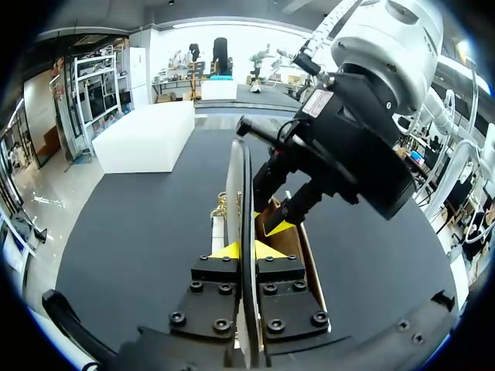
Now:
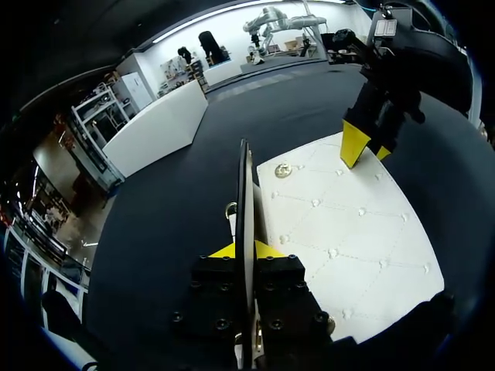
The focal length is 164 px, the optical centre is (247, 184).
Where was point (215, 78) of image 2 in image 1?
[210, 94]
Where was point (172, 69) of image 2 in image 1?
[177, 59]
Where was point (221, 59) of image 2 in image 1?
[224, 70]
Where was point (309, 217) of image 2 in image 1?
hidden
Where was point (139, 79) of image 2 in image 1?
[144, 57]
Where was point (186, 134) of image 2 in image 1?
[168, 159]
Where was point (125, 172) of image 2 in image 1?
[106, 168]
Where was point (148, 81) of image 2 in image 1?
[151, 62]
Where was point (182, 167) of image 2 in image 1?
[160, 192]
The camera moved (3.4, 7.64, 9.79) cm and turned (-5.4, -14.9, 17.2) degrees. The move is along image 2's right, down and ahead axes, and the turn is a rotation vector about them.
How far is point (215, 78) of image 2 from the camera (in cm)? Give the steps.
In image 1: (210, 94)
Lens distortion: too large to triangulate
Estimated depth ≈ 123.4 cm
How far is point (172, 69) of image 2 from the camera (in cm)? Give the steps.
In image 1: (177, 59)
Lens distortion: too large to triangulate
Estimated depth ≈ 407.5 cm
